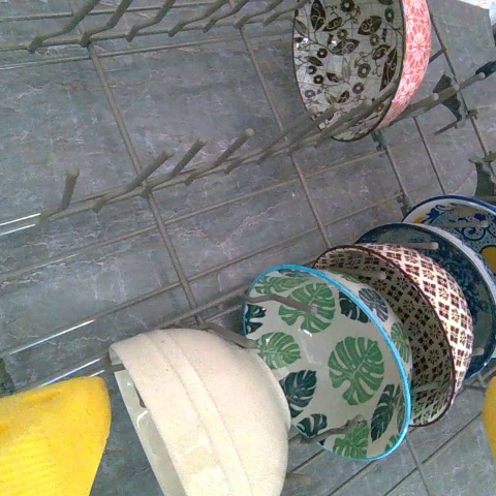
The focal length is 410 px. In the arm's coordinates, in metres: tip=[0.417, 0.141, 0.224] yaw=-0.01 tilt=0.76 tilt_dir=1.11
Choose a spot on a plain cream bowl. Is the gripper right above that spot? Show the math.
Plain cream bowl: at (206, 403)
Where the gripper would land: (218, 367)
Gap right in the picture ≈ -0.007 m
Gap up in the picture ≈ -0.013 m
Picture right, in the arm's axes = (cos(yaw), sin(yaw)) = (cos(-0.01), sin(-0.01)) = (1.000, -0.010)
Picture up, in the arm's axes = (-sin(yaw), cos(yaw)) = (0.010, 1.000)
Move = gap right × picture right + gap up × picture up = -0.007 × (1.000, -0.010) + (-0.013) × (0.010, 1.000) = (-0.007, -0.013) m
Target = tip + move = (0.417, 0.141) + (-0.007, -0.013) = (0.410, 0.128) m
Length of the move = √((-0.007)² + (-0.013)²) = 0.015 m
Lined up (within 0.02 m)? 0.015 < 0.02, so yes
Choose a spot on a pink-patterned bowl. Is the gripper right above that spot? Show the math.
Pink-patterned bowl: at (360, 52)
Where the gripper would land: (218, 367)
Gap right in the picture ≈ 0.109 m
Gap up in the picture ≈ 0.223 m
Picture right, in the arm's axes = (cos(yaw), sin(yaw)) = (cos(-0.01), sin(-0.01)) = (1.000, -0.010)
Picture up, in the arm's axes = (-sin(yaw), cos(yaw)) = (0.010, 1.000)
Move = gap right × picture right + gap up × picture up = 0.109 × (1.000, -0.010) + 0.223 × (0.010, 1.000) = (0.111, 0.222) m
Target = tip + move = (0.417, 0.141) + (0.111, 0.222) = (0.528, 0.363) m
Length of the move = √(0.111² + 0.222²) = 0.248 m
Lined up (within 0.02 m)? 0.248 ≥ 0.02, so no
